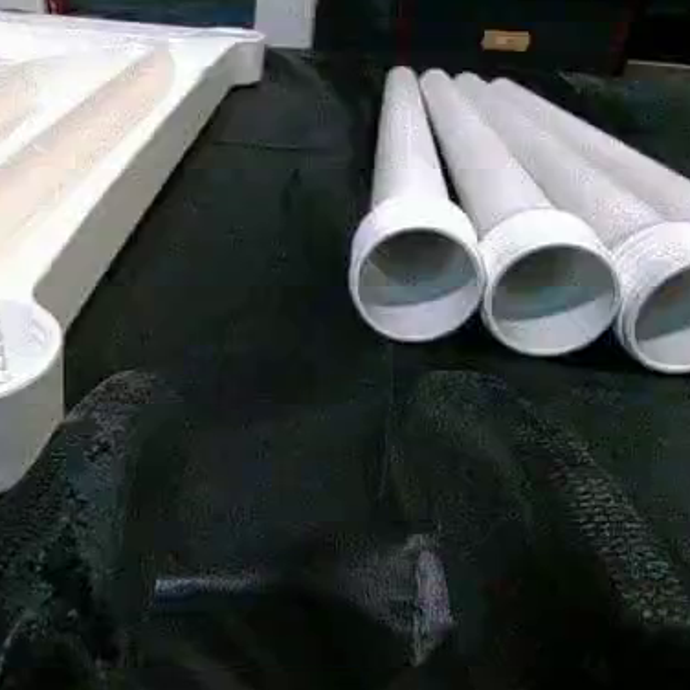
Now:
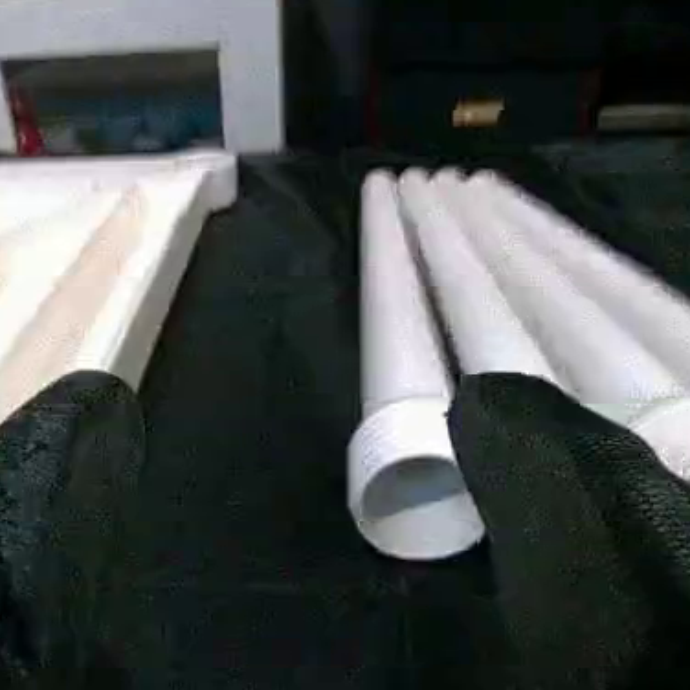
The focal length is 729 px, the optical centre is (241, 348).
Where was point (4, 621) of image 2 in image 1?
on the gripper
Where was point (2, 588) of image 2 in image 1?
on the gripper
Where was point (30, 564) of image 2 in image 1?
on the gripper
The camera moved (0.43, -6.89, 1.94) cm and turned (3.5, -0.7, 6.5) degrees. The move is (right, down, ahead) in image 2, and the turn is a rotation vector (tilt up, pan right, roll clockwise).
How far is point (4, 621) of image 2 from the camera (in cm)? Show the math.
Match in image 1: it moves with the camera, so can't triangulate
Estimated depth: about 6.2 cm
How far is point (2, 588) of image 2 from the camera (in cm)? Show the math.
Match in image 1: it moves with the camera, so can't triangulate
Estimated depth: about 6.2 cm
